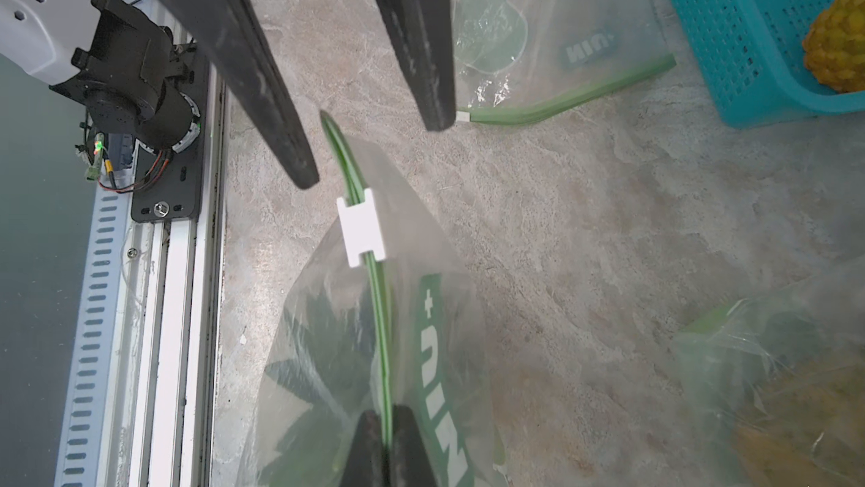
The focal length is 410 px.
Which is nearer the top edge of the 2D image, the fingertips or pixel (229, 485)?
the fingertips
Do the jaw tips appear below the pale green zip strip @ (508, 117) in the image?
yes
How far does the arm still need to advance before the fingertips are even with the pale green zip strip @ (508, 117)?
13.8 inches
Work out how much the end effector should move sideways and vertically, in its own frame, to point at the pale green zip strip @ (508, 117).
right by 5.0 inches, down by 1.5 inches
